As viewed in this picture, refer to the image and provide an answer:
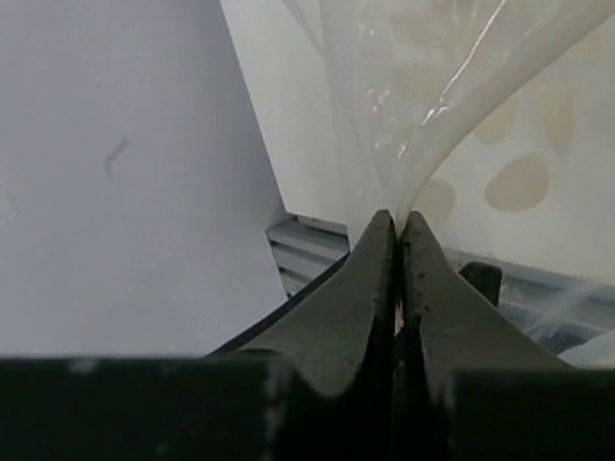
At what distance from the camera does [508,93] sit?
33.5 centimetres

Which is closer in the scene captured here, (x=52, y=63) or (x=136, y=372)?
(x=136, y=372)

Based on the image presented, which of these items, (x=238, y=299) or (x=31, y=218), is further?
(x=238, y=299)

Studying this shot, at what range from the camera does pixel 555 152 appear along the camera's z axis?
335 millimetres

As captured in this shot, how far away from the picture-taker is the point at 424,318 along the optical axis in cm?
9.8

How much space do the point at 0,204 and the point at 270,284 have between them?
0.262 m

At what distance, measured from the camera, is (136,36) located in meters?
0.642

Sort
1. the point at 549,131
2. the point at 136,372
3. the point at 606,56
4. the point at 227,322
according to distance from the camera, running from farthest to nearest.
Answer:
the point at 227,322 > the point at 549,131 > the point at 606,56 > the point at 136,372

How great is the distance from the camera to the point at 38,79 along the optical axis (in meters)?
0.611

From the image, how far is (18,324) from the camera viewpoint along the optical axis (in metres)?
0.629

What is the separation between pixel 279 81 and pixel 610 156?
32.2 cm

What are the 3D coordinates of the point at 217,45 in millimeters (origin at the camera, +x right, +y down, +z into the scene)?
(-90, -185, 678)

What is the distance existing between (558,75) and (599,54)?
2.5cm

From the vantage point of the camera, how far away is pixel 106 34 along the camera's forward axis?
63.1 centimetres

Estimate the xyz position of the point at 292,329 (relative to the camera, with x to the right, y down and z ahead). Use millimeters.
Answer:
(-2, 13, 100)

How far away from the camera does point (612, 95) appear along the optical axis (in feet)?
0.965

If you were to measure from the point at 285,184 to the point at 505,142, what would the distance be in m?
0.307

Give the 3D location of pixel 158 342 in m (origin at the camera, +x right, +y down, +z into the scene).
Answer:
(-0.142, 0.101, 0.691)

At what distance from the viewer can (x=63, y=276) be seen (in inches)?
25.26

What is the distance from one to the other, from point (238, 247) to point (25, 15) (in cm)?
28.1

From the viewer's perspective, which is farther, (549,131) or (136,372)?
(549,131)

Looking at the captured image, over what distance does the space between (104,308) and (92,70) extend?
21.3 cm

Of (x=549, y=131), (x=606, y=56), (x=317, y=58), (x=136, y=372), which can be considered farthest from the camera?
(x=317, y=58)
